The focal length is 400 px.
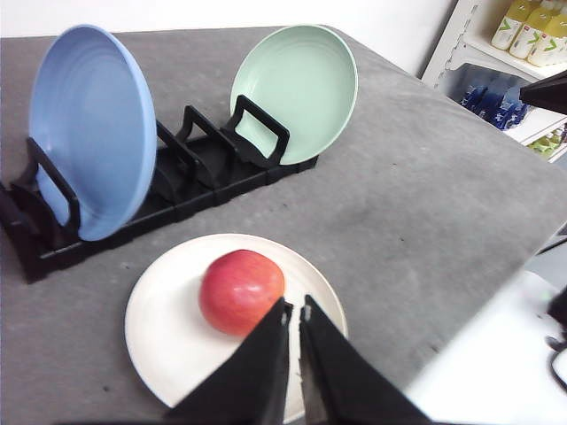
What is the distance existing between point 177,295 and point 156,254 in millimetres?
66

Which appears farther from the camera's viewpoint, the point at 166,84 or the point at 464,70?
the point at 464,70

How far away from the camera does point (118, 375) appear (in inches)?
13.38

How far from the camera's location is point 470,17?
1573 mm

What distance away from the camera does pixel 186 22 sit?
3.061 feet

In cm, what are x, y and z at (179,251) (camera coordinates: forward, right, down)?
(41.4, -11.9, 4.1)

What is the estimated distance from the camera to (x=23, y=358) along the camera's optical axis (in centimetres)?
33.1

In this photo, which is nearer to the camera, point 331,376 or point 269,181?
point 331,376

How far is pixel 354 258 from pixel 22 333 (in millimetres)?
351

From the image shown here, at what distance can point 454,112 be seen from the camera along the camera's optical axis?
0.935 metres

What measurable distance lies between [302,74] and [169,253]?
1.128 ft

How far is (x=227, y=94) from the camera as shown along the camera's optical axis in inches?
28.55

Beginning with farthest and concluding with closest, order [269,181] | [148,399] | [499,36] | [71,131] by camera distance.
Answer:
[499,36], [269,181], [71,131], [148,399]

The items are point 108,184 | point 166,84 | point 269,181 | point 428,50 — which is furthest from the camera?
point 428,50

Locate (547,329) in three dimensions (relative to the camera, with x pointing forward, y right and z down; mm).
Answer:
(495, 310, 145)

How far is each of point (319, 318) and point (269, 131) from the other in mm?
505

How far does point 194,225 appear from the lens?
481 mm

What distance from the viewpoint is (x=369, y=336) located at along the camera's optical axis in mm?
430

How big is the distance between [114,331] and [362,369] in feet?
1.126

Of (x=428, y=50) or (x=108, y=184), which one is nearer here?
(x=108, y=184)

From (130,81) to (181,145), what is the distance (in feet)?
0.348

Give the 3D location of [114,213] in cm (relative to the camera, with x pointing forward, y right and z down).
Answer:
(40.0, -17.8, 0.2)

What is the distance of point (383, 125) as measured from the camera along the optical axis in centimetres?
79.7
